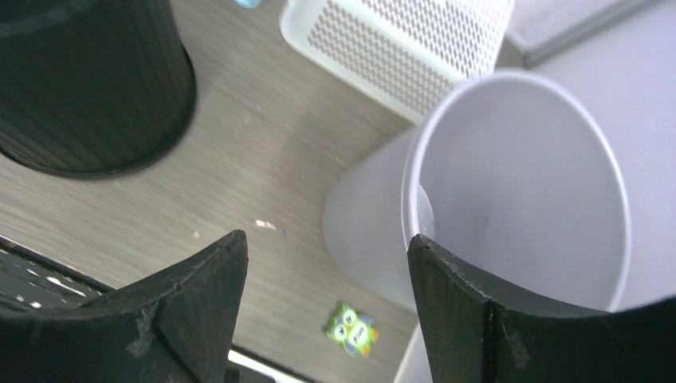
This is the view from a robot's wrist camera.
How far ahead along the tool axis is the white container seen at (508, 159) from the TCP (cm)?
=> 21
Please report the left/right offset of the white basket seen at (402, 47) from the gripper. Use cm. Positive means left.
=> -10
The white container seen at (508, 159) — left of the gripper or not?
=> Nope
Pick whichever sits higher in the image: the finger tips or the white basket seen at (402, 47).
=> The white basket seen at (402, 47)
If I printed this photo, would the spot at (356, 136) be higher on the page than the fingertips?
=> Yep
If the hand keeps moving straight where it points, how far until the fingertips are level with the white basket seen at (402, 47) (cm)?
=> 37
